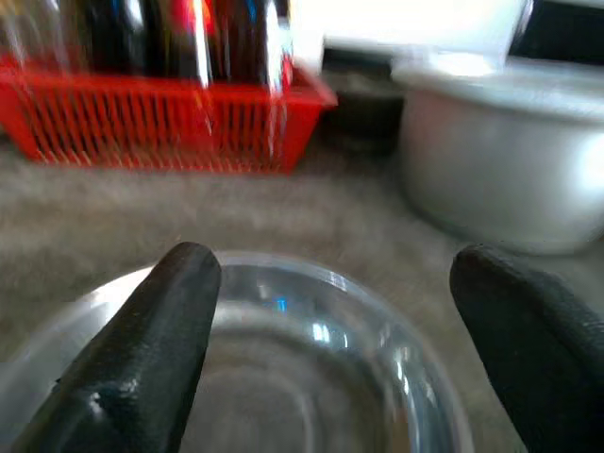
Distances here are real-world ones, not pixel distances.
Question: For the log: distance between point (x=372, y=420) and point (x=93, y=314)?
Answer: roughly 12.2 cm

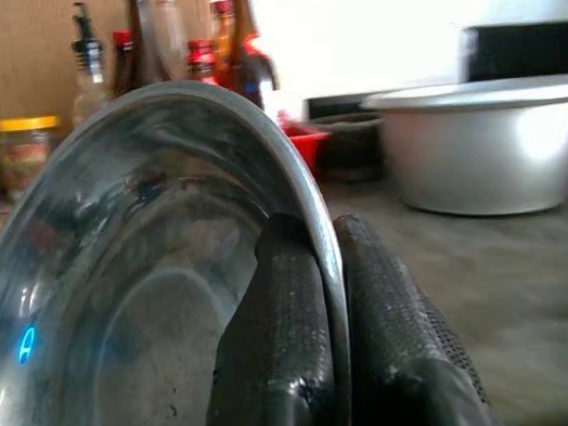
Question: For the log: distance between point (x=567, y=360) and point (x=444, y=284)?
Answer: roughly 8.4 cm

